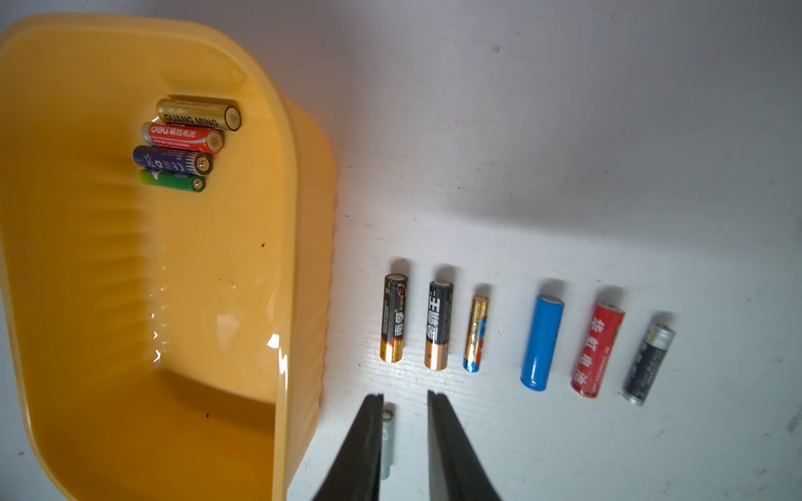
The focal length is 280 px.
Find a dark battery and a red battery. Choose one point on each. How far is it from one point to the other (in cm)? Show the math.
Dark battery: at (658, 338), depth ≈ 14.4 cm
Red battery: at (608, 315), depth ≈ 14.2 cm
Difference in the image plane ≈ 2.9 cm
Depth difference = 14.4 − 14.2 = 0.2 cm
Total distance = √(difference in the image plane² + depth difference²) = √(2.9² + 0.2²) = 2.9 cm
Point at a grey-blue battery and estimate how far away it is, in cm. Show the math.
Location: (549, 307)
Opposite edges: (531, 388), (551, 296)
Apparent size = √((551 − 531)² + (388 − 296)²) = 94 px
Actual size ≈ 5.0 cm
Distance = focal length × actual size / apparent size = 280 × 5.0 / 94 = 14.9 cm
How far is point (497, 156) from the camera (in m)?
0.151
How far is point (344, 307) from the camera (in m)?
0.183
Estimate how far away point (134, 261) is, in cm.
19.6
